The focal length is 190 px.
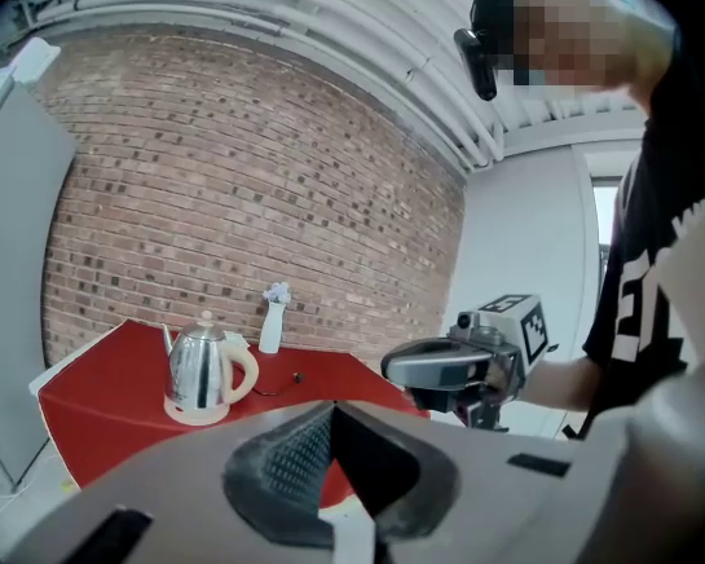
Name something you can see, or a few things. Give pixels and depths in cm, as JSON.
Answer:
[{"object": "steel kettle", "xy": [197, 370], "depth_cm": 29.0}]

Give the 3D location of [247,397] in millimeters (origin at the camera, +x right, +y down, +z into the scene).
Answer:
(-290, 323, 441)

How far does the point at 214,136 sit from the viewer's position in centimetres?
70.3

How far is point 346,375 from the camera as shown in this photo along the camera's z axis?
81.2cm

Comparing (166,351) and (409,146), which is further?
(409,146)

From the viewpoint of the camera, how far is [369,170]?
1.194 meters

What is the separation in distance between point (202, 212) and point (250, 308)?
50.7cm

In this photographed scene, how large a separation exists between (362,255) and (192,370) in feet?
3.418

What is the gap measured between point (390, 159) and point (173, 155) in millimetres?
1295

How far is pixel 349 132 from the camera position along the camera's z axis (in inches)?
43.66

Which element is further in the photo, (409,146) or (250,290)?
(409,146)

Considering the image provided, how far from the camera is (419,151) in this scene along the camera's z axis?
1466 millimetres

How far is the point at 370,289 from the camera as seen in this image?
1.241 metres

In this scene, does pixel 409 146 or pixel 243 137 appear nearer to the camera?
pixel 243 137

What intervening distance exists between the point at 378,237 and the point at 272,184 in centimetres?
70.0

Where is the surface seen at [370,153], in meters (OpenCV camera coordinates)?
(0.134, -0.858, 1.198)

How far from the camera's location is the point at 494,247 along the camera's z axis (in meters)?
1.534

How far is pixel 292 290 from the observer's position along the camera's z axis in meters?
0.974
